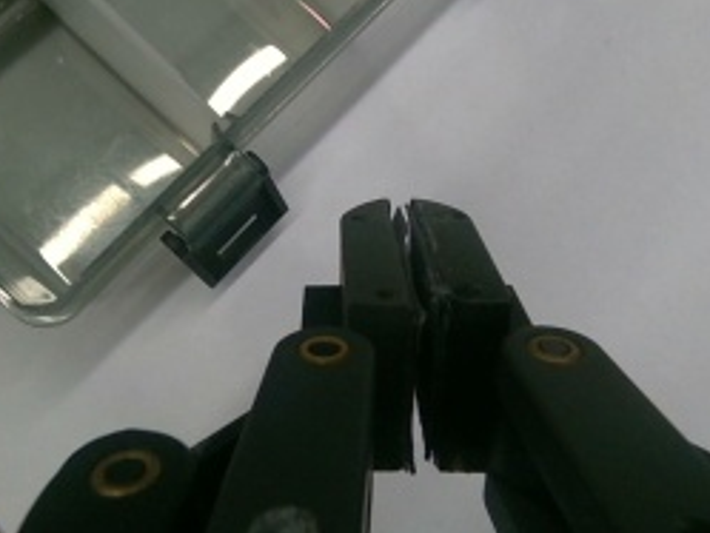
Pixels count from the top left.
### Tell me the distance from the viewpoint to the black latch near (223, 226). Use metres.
The black latch near (223, 226) is at a depth of 0.136 metres.

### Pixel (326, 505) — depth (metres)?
The camera is separated from pixel (326, 505) by 0.052 metres.

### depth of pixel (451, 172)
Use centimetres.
In this image, the depth of pixel (451, 172) is roughly 17.1 centimetres.

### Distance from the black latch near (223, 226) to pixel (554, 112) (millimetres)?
The actual distance between pixel (554, 112) and the black latch near (223, 226) is close to 103 millimetres.

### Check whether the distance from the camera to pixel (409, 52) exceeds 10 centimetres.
Yes.

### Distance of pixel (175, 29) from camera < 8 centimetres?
No.

